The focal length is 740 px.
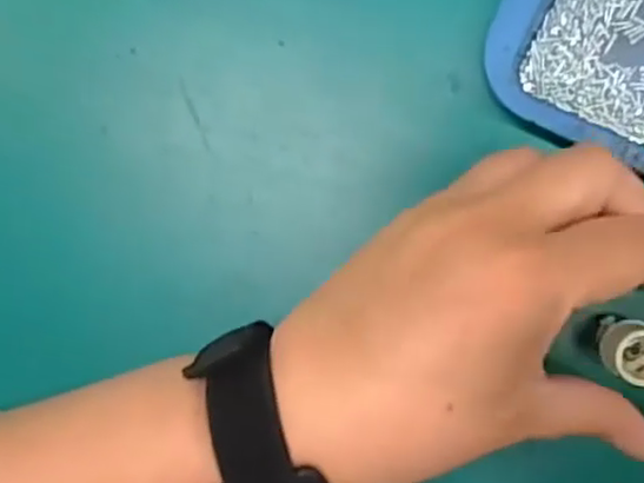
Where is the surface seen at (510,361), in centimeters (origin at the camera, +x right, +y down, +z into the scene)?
(5.3, 3.4, 20.5)

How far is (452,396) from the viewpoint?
0.203 m

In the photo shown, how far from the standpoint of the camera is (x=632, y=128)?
26.8 cm

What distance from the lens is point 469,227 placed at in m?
0.214

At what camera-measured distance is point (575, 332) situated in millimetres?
284

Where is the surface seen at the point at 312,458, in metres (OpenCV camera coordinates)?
(-0.003, 0.063, 0.208)

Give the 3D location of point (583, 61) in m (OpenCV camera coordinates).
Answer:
(0.094, -0.063, 0.273)

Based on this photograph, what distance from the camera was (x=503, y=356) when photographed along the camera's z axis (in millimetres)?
203

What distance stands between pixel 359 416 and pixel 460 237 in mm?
59

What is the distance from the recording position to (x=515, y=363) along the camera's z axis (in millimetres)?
206

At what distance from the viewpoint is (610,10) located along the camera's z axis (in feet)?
0.894

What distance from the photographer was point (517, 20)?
260 millimetres

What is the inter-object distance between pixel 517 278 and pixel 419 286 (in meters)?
0.027

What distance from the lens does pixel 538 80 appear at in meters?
0.270
